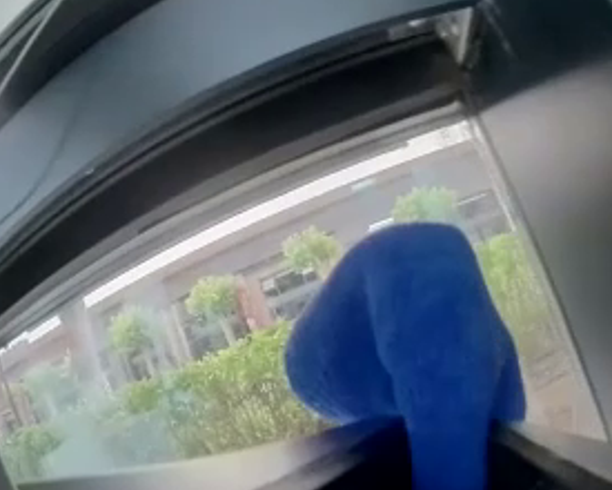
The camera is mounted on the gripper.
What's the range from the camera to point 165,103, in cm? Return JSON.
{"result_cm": 11.8}
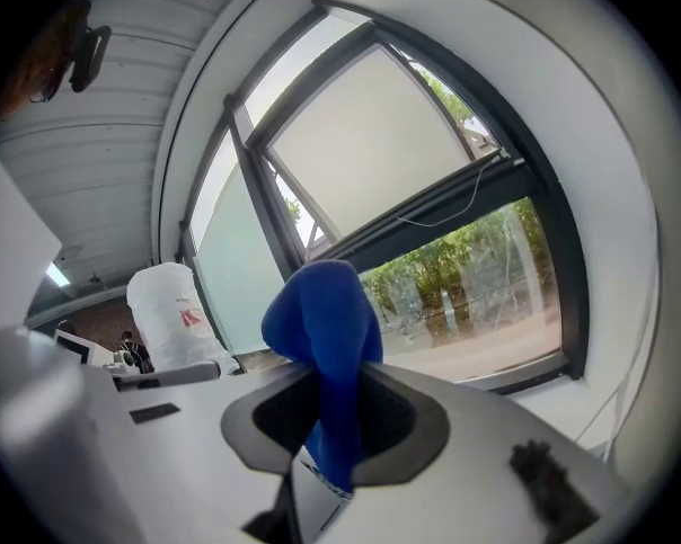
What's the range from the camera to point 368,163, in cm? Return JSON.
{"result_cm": 68.1}
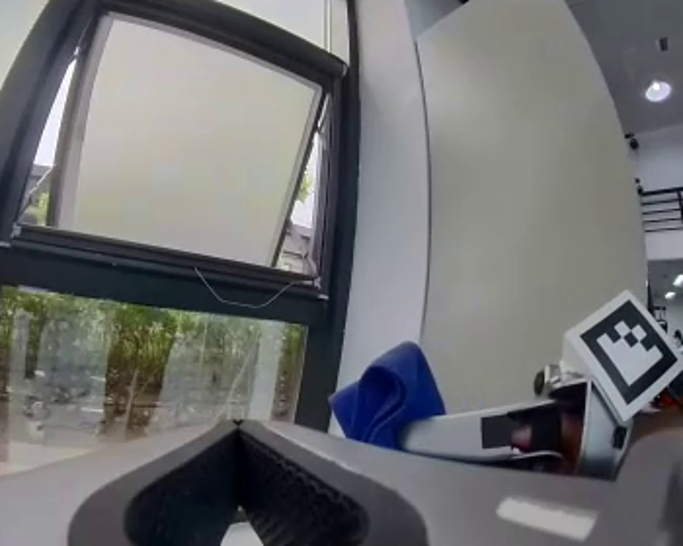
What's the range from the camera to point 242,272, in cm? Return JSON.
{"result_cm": 69.3}
